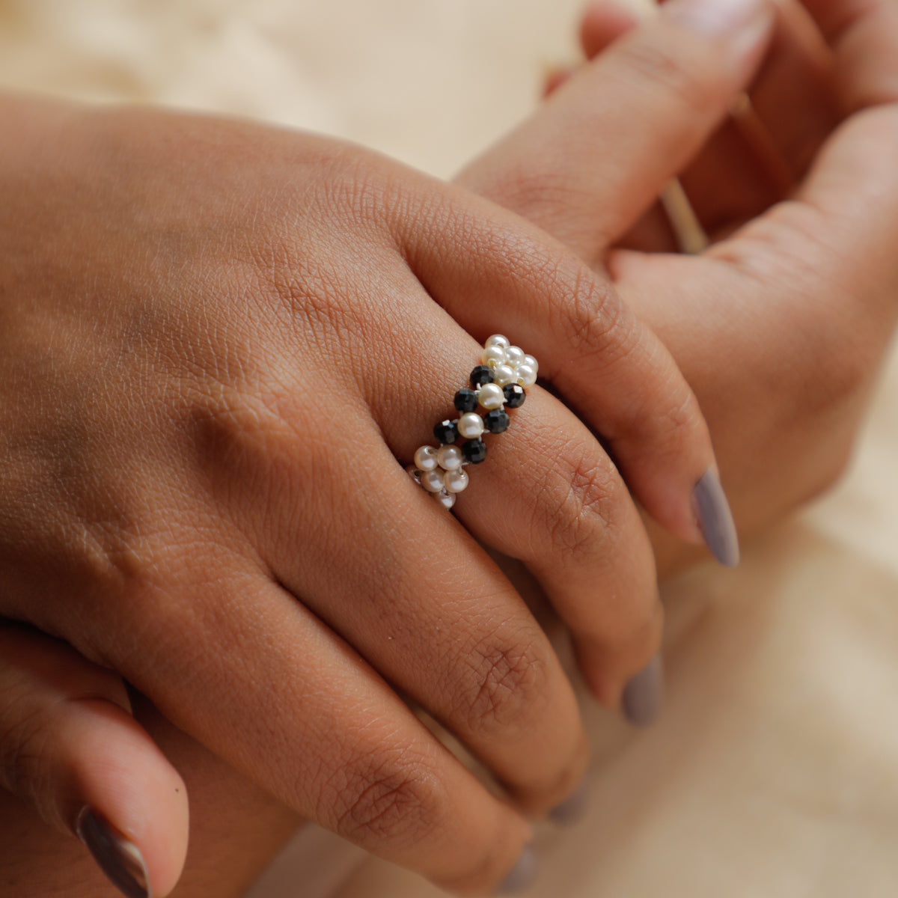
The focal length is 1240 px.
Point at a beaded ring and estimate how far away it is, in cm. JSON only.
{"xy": [472, 426], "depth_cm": 13.7}
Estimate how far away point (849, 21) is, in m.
0.199
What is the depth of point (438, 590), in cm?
14.0
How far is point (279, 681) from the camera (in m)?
0.136
